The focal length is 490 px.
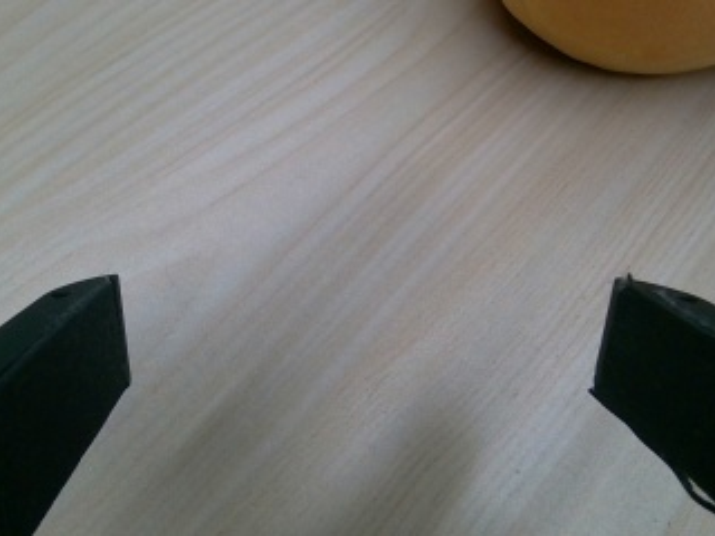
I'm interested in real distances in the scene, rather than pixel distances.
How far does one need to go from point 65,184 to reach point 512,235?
0.140 meters

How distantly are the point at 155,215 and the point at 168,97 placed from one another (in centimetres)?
4.7

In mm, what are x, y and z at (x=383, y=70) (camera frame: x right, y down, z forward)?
(9, -73, 181)

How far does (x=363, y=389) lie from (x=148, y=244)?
7.5cm

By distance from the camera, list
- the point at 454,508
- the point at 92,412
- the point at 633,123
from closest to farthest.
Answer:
the point at 92,412 → the point at 454,508 → the point at 633,123

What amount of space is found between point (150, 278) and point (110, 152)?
0.047 m

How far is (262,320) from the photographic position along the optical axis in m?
0.134

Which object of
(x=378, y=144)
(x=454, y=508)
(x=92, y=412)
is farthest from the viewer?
(x=378, y=144)

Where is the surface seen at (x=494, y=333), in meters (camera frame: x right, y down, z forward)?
(0.039, 0.019, 0.143)

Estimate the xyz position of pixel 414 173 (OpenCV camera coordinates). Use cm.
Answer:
(1.8, -3.1, 16.3)

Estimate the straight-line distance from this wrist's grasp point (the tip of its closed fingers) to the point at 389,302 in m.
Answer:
0.029

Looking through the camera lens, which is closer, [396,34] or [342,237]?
[342,237]

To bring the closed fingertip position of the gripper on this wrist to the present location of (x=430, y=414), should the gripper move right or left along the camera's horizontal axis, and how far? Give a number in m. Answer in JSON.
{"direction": "right", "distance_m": 0.019}

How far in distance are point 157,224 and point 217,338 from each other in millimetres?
41

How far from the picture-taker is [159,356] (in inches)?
4.93

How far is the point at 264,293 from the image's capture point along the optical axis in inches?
5.40

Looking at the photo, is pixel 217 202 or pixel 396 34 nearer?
pixel 217 202

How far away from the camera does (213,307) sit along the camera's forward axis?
13.3 cm

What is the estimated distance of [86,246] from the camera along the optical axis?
5.30 inches

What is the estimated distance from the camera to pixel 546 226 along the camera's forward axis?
0.528 feet

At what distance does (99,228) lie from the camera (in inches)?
5.42

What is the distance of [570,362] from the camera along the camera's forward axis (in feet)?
0.467

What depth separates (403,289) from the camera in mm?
144

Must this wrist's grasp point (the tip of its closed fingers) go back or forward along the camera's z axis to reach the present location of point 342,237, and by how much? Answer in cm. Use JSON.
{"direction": "forward", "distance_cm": 3.5}

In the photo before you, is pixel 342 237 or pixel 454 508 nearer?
pixel 454 508

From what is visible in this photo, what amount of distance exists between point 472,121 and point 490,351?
0.274 feet

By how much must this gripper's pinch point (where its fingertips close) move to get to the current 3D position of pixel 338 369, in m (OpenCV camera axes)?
(-0.005, 0.020, 0.017)
